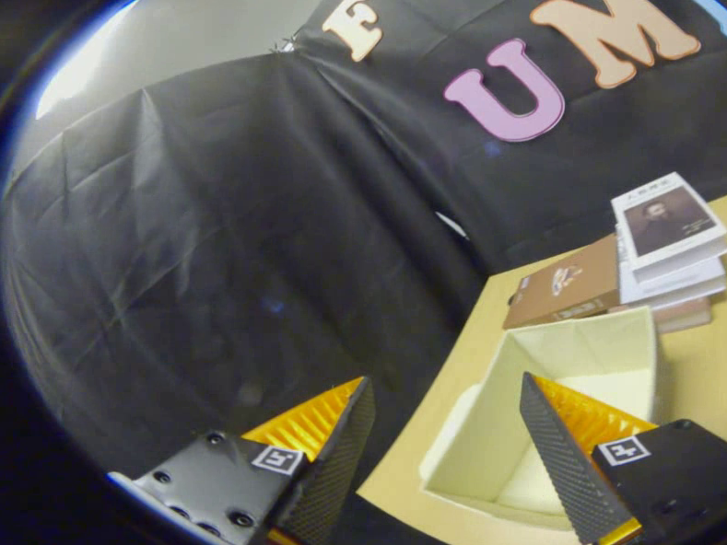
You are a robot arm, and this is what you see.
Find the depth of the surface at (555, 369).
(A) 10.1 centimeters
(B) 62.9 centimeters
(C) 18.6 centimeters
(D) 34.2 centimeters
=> D
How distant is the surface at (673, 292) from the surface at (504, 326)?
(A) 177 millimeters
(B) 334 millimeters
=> B
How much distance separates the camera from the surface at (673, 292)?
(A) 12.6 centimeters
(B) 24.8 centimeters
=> B
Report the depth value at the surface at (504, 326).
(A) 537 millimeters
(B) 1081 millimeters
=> A
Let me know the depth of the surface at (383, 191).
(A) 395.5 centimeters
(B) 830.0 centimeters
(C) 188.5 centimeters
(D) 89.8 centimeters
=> D
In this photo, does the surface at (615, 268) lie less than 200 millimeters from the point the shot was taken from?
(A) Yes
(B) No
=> B
